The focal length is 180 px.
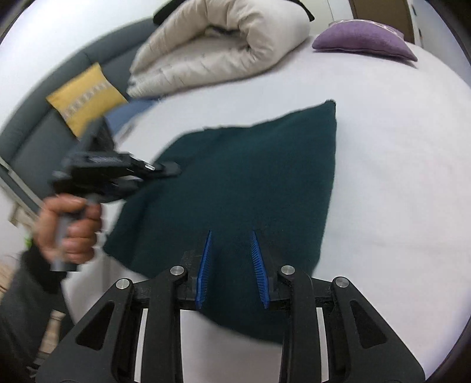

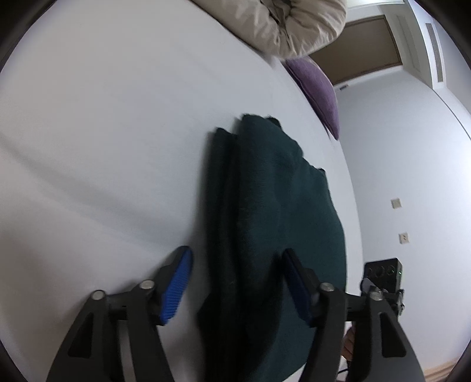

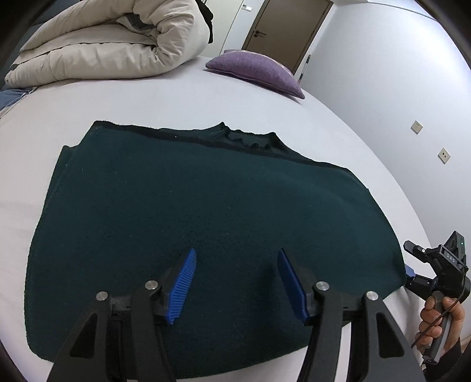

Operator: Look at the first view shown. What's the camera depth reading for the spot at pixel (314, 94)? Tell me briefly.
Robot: About 12.1 inches.
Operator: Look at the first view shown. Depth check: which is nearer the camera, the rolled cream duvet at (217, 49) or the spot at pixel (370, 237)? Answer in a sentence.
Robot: The closer one is the spot at pixel (370, 237).
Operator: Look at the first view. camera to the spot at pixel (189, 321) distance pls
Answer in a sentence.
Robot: I'd say 5.9 inches.
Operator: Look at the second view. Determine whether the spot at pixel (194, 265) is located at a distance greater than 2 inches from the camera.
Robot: Yep
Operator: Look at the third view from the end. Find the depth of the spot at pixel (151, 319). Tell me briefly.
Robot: 1.9 inches.
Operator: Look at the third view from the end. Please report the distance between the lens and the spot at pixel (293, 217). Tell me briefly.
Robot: Approximately 5.7 inches.
